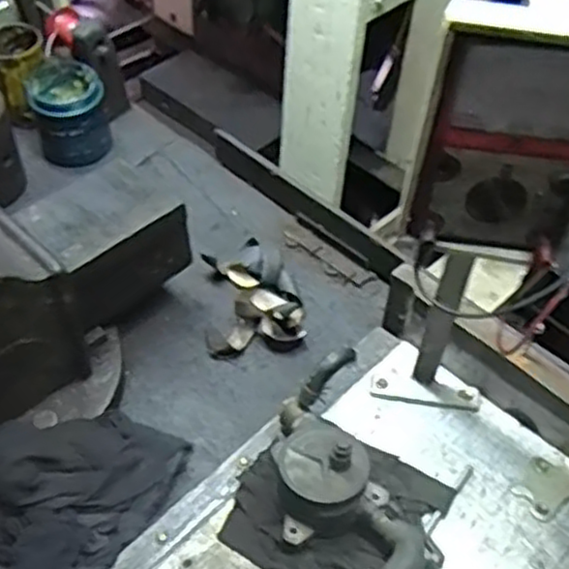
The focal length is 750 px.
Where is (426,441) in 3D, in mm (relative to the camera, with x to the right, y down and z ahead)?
(137, 152, 721)

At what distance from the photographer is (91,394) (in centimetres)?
72.9

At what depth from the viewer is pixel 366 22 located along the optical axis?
0.907m

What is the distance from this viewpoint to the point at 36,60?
39.27 inches

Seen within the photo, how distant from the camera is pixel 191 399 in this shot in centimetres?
78.2

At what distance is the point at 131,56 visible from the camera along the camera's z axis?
66.92 inches

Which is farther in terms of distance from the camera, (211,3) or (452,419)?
(211,3)

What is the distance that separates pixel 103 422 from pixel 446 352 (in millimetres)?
346

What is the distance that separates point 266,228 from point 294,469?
45.9 cm

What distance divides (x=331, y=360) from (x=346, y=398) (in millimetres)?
95

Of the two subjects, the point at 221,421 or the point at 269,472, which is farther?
the point at 221,421

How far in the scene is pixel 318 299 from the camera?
0.890 metres

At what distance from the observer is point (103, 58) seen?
100.0cm

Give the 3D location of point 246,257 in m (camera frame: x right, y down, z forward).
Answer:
(-0.046, -0.032, 0.895)

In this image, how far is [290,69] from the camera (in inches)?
40.08

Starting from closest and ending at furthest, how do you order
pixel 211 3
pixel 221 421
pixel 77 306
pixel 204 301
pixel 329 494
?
pixel 329 494 < pixel 77 306 < pixel 221 421 < pixel 204 301 < pixel 211 3

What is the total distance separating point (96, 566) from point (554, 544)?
40.0 cm

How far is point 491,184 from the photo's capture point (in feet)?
1.695

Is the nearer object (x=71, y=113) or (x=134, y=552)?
(x=134, y=552)

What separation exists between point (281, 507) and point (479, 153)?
0.350 metres

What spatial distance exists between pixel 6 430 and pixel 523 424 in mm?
493

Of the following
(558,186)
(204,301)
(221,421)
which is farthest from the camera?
(204,301)

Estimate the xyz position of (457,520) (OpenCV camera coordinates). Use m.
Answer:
(0.155, 0.211, 0.665)
